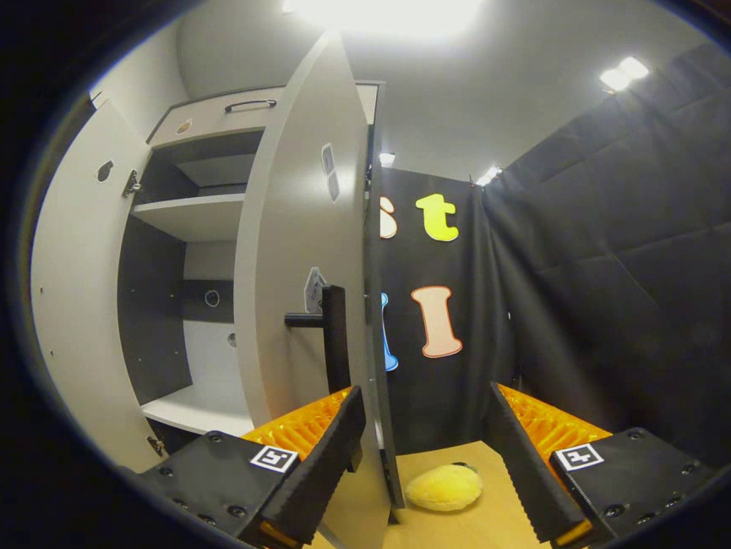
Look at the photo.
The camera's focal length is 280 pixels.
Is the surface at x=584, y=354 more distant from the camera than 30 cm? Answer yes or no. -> Yes
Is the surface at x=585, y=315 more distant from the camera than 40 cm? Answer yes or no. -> Yes
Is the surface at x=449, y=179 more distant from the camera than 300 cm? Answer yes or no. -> No
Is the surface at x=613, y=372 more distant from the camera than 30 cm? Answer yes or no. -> Yes
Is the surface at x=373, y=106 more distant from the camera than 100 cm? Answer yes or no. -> No
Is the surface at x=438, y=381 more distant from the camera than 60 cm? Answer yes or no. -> Yes
